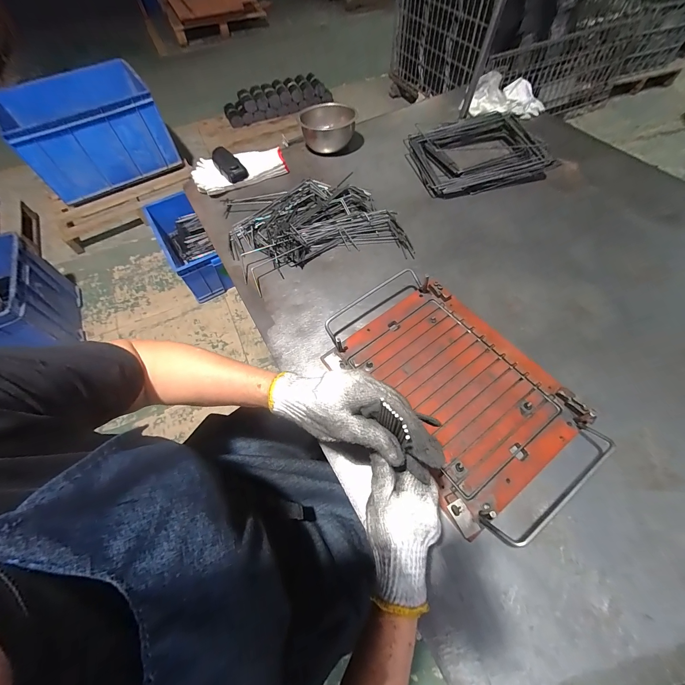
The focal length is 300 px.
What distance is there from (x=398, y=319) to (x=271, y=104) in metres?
2.273

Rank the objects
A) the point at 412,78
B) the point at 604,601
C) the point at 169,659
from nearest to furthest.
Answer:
1. the point at 169,659
2. the point at 604,601
3. the point at 412,78

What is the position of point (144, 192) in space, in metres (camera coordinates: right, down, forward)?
(-1.192, -0.904, 1.824)

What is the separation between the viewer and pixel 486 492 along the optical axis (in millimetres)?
372

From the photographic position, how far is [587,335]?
0.482 meters

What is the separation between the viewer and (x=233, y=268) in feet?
1.989

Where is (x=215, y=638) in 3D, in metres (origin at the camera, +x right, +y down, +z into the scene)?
(-0.085, 0.199, 0.204)

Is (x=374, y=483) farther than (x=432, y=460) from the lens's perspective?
Yes

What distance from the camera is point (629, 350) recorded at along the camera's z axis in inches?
18.32

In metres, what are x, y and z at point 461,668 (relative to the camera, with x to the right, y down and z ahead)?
(0.121, 0.332, 0.309)

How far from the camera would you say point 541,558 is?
346 mm

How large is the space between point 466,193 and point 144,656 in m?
0.804

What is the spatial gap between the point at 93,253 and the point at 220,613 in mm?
2059

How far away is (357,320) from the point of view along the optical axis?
0.521m

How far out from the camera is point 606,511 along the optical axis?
356 mm

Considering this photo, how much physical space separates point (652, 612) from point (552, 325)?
1.178ft

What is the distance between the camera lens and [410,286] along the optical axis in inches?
21.40

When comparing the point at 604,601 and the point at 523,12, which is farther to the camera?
the point at 523,12

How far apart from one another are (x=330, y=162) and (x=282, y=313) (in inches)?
18.91

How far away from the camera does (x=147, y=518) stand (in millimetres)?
213

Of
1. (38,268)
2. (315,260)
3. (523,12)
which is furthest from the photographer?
(523,12)

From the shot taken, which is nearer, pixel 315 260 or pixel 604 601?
pixel 604 601

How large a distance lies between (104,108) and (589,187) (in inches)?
81.97
